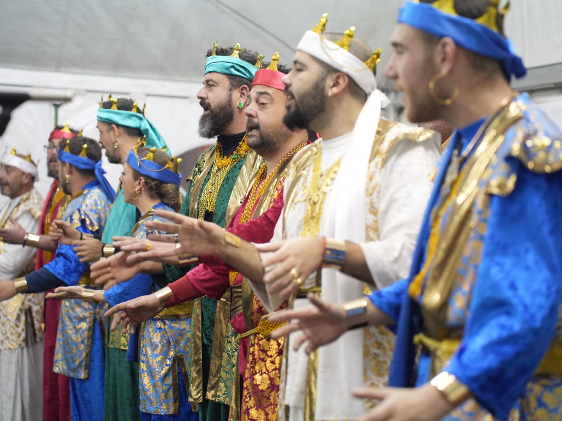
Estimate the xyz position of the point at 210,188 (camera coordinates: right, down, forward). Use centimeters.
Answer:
(-41, -13, 406)

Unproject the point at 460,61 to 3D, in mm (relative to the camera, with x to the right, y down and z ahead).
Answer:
(404, -335, 1586)

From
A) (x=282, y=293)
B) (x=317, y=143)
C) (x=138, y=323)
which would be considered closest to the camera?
(x=282, y=293)

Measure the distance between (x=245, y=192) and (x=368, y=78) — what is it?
145 cm

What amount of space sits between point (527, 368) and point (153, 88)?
20.9ft

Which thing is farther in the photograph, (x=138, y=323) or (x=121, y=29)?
(x=121, y=29)

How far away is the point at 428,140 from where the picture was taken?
222 centimetres

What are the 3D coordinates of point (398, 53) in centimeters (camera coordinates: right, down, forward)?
(28, -38, 170)

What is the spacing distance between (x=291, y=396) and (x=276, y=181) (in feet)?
3.74

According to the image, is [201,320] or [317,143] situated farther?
[201,320]

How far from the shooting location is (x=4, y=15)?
6.86m

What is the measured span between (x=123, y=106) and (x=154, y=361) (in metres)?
2.26

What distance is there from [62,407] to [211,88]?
2.79m

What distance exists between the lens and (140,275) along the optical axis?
422cm

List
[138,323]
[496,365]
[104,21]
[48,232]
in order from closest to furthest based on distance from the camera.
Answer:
[496,365]
[138,323]
[48,232]
[104,21]

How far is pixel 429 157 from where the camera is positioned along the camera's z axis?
7.18ft

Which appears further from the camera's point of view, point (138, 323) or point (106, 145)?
point (106, 145)

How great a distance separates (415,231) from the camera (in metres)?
2.06

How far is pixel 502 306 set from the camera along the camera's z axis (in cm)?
133

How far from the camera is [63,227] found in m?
4.52

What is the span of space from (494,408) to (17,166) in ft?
19.9

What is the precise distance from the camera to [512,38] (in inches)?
201

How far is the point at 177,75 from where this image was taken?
7.35 metres
